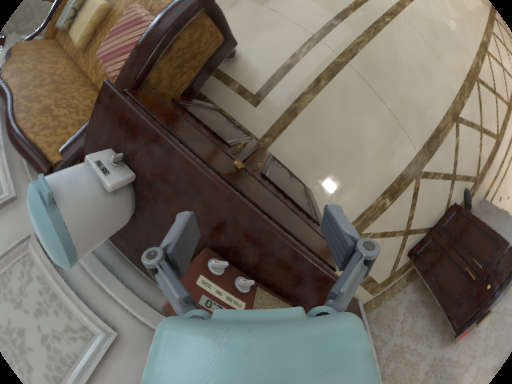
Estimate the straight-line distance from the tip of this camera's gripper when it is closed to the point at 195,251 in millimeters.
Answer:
324

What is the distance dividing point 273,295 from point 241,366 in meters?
0.416

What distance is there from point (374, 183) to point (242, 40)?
4.154 ft

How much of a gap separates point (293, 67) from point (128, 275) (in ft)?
4.204

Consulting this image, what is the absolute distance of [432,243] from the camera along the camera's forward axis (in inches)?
37.60

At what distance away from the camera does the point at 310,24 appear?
2.476 ft

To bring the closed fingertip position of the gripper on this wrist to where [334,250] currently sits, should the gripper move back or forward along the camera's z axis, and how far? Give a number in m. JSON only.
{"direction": "back", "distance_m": 0.026}

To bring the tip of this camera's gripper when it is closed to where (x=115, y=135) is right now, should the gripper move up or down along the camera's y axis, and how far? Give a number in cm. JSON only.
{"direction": "up", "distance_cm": 15.6}

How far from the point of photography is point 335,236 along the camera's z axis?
0.106 m

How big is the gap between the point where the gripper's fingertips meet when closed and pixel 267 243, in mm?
241

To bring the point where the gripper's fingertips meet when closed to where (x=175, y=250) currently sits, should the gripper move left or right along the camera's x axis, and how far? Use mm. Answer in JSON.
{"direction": "left", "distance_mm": 50}

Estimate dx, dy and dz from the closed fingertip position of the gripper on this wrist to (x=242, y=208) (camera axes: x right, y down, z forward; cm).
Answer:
(-2.8, 0.9, 20.6)

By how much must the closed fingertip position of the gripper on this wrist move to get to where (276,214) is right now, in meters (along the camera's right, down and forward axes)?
(0.045, 0.030, 0.287)

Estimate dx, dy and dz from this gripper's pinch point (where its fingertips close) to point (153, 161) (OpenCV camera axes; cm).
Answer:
(-21.6, -8.6, 20.0)

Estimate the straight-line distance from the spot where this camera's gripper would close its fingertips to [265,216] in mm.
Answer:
227

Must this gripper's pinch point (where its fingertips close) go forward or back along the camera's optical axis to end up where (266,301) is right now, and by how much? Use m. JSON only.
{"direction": "forward", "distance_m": 0.227}

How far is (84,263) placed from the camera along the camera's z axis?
348mm

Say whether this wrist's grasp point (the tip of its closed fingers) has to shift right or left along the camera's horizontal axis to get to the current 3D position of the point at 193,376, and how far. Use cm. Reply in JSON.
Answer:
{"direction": "left", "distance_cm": 1.9}

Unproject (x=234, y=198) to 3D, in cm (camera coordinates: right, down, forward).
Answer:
(-4.0, 1.2, 33.6)

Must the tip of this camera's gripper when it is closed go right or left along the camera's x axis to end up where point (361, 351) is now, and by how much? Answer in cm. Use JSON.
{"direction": "right", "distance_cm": 2.7}
